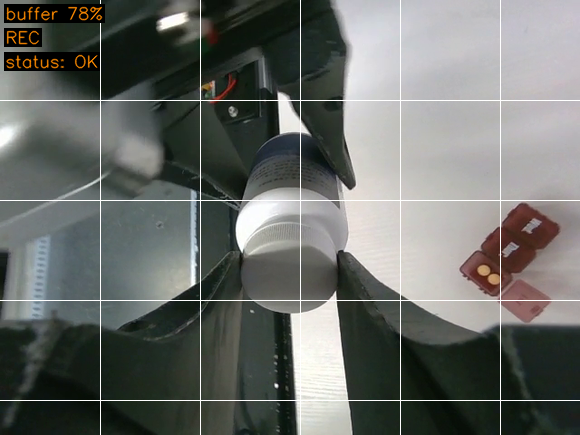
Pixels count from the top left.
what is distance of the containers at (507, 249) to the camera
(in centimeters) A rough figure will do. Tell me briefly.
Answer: Maybe 32 centimeters.
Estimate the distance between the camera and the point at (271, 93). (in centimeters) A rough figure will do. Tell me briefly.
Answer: Looks like 49 centimeters.
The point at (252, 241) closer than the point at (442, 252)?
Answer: yes
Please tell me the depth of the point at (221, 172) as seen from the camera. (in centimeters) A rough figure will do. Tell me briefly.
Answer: About 17 centimeters from the camera.
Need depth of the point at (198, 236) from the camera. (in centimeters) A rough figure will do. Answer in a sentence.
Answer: It's roughly 50 centimeters from the lens.
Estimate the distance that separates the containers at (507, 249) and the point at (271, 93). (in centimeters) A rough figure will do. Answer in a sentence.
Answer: My estimate is 35 centimeters.
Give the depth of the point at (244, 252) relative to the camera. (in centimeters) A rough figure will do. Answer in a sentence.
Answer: The camera is 14 centimeters from the point at (244, 252).
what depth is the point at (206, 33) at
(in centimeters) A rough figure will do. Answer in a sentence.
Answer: I'd say 9 centimeters.
